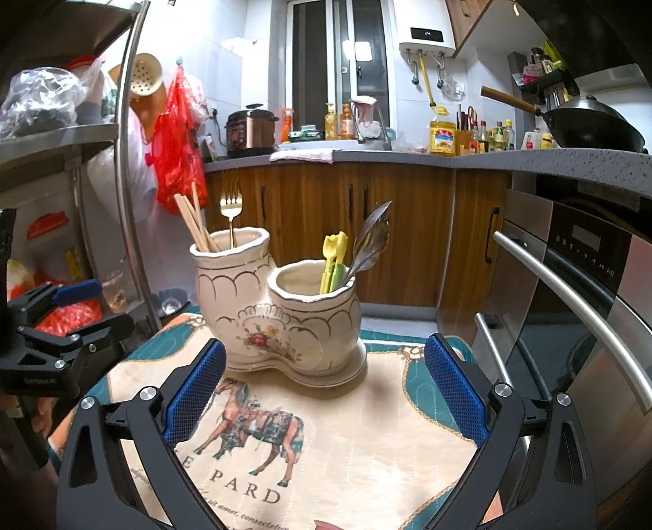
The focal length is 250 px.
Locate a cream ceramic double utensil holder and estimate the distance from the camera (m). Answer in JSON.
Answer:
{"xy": [281, 310], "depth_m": 0.217}

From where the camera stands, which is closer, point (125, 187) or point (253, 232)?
point (253, 232)

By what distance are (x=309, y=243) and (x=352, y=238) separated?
7.89 inches

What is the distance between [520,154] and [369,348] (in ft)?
1.47

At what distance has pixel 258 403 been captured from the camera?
229 mm

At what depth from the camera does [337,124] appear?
56.03 inches

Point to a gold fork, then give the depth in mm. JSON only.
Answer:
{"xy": [231, 212], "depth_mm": 274}

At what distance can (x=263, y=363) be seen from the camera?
0.26 metres

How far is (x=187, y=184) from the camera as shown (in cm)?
88.0

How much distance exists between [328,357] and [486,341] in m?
0.43

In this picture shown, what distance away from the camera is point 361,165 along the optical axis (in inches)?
37.77

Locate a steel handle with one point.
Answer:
(571, 302)

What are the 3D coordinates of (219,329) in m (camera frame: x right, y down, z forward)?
(-0.107, 0.059, 0.229)

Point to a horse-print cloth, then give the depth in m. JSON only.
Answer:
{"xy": [346, 440], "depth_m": 0.188}

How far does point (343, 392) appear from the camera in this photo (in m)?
0.24

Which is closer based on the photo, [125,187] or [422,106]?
[125,187]

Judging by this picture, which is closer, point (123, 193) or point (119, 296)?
point (123, 193)

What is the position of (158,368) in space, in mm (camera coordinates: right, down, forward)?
(-220, 129, 257)

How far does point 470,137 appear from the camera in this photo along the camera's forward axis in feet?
3.39

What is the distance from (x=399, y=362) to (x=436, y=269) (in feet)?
2.93

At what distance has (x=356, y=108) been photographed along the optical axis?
1.14 m
